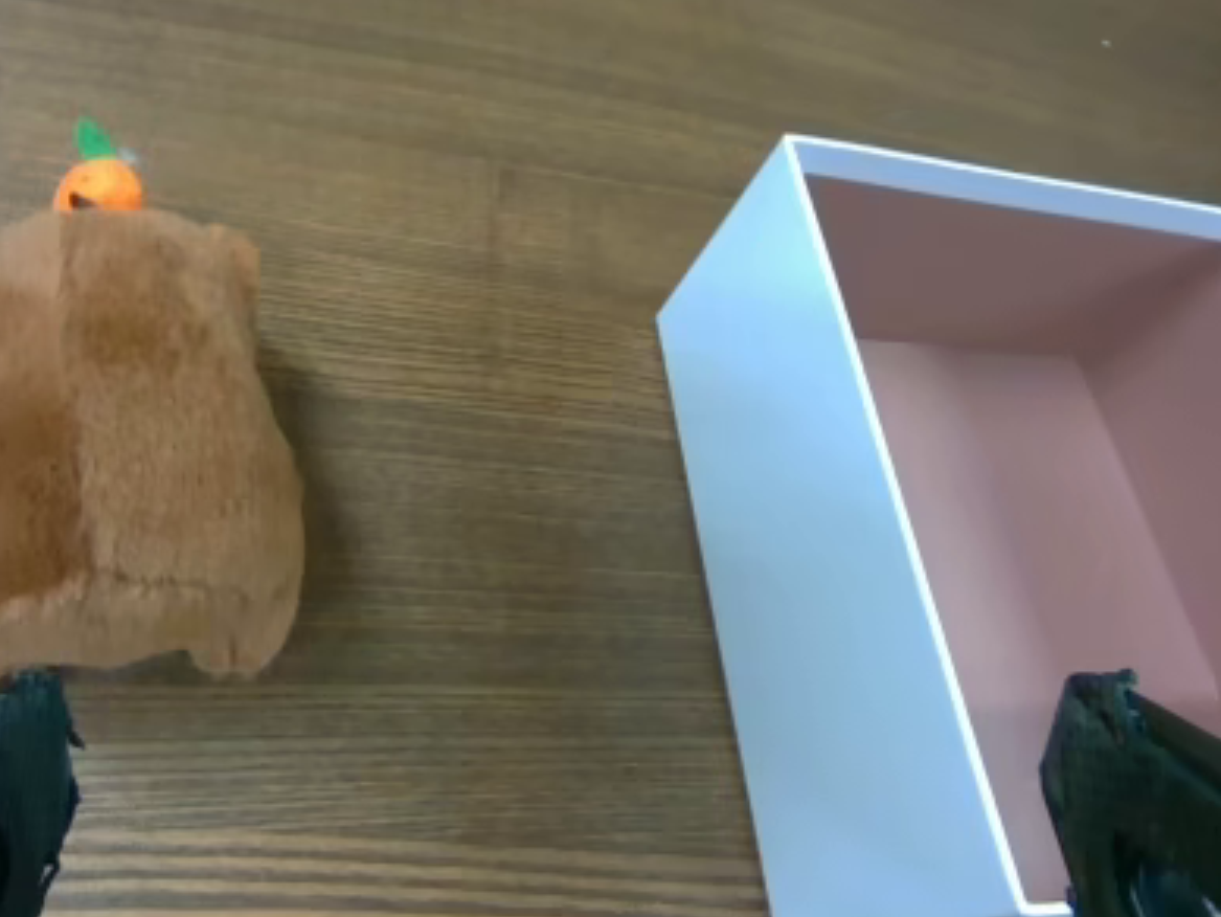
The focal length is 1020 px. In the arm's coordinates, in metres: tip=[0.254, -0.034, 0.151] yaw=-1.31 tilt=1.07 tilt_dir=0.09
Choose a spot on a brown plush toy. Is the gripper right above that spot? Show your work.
Brown plush toy: at (92, 532)
Going straight down, the gripper lands at: (326, 899)
Offset right in the picture ~ -0.057 m
Offset up in the picture ~ 0.050 m
Picture right, in the arm's axes = (cos(yaw), sin(yaw)) = (cos(-1.31), sin(-1.31)) = (0.258, -0.966)
Picture up, in the arm's axes = (-sin(yaw), cos(yaw)) = (0.966, 0.258)
Move = offset right * picture right + offset up * picture up = -0.057 * (0.258, -0.966) + 0.050 * (0.966, 0.258) = (0.034, 0.068) m
Goal = tip + move = (0.254, -0.034) + (0.034, 0.068) = (0.288, 0.034) m
Distance to move = sqrt(0.034**2 + 0.068**2) = 0.076 m
Lined up (within 0.02 m)? 0.076 >= 0.02, so no
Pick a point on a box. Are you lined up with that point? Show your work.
Box: at (1053, 466)
Going straight down, the gripper lands at: (326, 899)
Offset right in the picture ~ 0.242 m
Offset up in the picture ~ 0.151 m
Picture right, in the arm's axes = (cos(yaw), sin(yaw)) = (cos(-1.31), sin(-1.31)) = (0.258, -0.966)
Picture up, in the arm's axes = (-sin(yaw), cos(yaw)) = (0.966, 0.258)
Move = offset right * picture right + offset up * picture up = 0.242 * (0.258, -0.966) + 0.151 * (0.966, 0.258) = (0.208, -0.195) m
Goal = tip + move = (0.254, -0.034) + (0.208, -0.195) = (0.462, -0.229) m
Distance to move = sqrt(0.208**2 + (-0.195)**2) = 0.285 m
Lined up (within 0.02 m)? 0.285 >= 0.02, so no
